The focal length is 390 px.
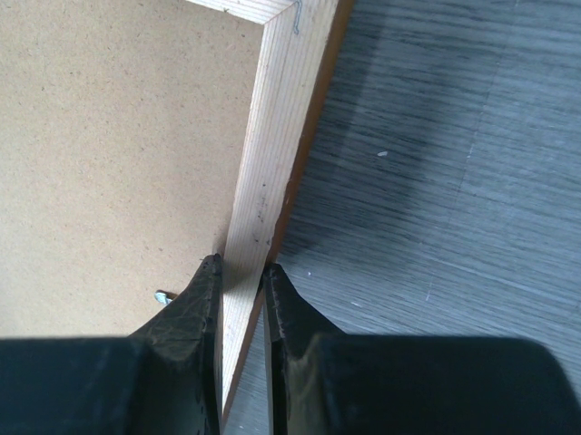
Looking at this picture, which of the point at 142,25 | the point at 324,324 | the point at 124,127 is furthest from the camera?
the point at 124,127

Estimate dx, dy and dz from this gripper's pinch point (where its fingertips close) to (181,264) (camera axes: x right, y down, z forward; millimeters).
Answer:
(-29, 0, 12)

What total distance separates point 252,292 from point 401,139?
7.6cm

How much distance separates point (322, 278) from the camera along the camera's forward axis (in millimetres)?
152

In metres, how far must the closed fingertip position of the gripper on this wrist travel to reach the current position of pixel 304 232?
0.027

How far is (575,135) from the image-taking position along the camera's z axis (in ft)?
0.325

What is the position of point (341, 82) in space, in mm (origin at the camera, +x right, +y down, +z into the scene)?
(14, -37, 109)

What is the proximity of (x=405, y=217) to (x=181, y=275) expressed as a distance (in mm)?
95

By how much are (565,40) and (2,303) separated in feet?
1.018

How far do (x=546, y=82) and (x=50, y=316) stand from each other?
0.263m

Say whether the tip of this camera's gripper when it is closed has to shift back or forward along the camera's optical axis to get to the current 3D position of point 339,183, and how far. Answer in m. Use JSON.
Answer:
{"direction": "back", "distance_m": 0.022}

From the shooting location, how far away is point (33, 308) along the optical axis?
231mm

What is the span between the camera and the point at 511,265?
124 mm

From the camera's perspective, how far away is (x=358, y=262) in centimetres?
14.2

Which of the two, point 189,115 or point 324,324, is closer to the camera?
point 324,324

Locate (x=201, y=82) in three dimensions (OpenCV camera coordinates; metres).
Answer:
(-0.026, -0.040, 0.114)

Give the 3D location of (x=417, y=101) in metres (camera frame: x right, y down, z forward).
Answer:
(0.033, -0.030, 0.105)

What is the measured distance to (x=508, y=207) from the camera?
0.114 metres

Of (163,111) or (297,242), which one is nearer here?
(163,111)

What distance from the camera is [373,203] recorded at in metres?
0.127

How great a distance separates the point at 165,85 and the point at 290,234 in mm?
66

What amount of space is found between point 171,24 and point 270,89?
0.110 ft

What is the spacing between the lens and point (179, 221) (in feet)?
0.483

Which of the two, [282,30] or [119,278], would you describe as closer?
[282,30]

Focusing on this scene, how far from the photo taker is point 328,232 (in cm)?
13.9

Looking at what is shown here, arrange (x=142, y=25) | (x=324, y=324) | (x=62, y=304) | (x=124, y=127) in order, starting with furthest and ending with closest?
(x=62, y=304) → (x=124, y=127) → (x=142, y=25) → (x=324, y=324)

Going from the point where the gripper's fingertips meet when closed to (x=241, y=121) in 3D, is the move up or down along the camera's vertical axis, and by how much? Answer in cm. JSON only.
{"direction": "up", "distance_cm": 4.9}
